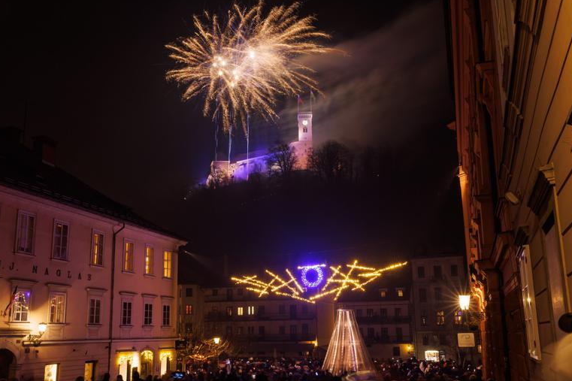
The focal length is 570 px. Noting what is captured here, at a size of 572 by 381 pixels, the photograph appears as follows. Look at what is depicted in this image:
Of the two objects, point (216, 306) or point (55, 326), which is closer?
point (55, 326)

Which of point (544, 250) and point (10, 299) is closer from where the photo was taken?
point (544, 250)

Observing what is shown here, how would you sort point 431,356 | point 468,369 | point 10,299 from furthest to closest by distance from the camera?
point 431,356 > point 468,369 > point 10,299

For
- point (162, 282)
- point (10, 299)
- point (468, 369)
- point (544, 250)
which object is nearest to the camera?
point (544, 250)

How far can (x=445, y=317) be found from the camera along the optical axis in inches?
2701

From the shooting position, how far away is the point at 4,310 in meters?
23.2

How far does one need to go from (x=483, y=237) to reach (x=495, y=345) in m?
3.02

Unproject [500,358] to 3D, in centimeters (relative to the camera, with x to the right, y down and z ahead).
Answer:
(550, 433, 1454)

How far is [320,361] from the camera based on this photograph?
45.4m

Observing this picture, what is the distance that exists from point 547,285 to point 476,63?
5.94 meters

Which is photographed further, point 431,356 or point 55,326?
point 431,356

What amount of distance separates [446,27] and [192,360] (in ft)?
106

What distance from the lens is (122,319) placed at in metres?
31.0

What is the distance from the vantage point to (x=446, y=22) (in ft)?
62.5

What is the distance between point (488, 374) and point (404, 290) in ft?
184

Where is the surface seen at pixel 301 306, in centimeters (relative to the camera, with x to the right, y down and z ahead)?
(205, 1590, 7719)

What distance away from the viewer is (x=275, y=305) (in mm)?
77981

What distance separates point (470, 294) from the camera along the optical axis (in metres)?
28.9

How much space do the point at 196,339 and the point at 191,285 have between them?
3258 centimetres

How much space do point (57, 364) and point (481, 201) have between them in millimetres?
20663

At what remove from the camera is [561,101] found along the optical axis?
13.9ft

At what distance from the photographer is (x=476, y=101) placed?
14350 mm

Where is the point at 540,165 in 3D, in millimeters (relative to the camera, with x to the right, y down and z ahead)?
(2564, -248, 5766)
